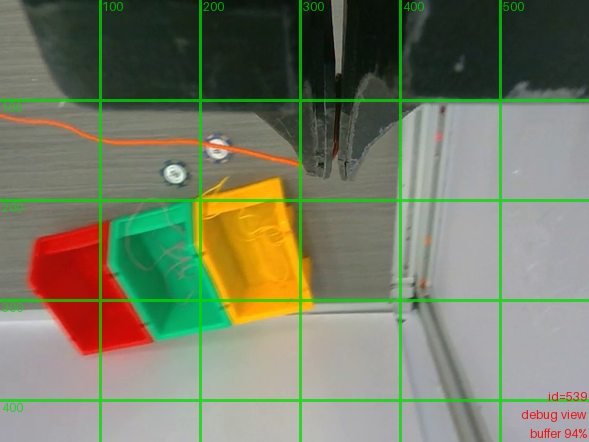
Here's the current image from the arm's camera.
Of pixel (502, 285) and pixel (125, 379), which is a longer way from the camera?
Pixel (125, 379)

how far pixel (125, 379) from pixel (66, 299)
14.6 centimetres

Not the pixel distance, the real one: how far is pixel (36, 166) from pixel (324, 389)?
49.6 centimetres

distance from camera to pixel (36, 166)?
56.2 centimetres

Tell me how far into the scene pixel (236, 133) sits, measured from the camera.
52.4 centimetres

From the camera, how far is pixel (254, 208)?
56.0 centimetres

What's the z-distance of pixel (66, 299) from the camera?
60.2 centimetres

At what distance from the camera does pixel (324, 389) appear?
53.8 centimetres

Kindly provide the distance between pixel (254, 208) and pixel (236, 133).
10.4 centimetres

